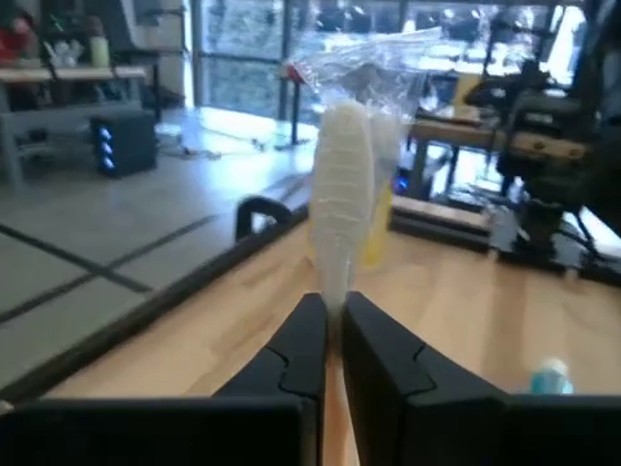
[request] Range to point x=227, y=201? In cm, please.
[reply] 329.6 centimetres
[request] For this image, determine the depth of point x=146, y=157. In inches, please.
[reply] 148.7 inches
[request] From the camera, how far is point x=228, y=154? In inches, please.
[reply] 178.7 inches
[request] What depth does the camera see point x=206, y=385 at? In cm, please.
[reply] 36.8 centimetres
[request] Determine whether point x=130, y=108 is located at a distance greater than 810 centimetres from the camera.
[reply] Nope
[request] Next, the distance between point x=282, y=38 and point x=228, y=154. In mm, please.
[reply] 1624 millimetres
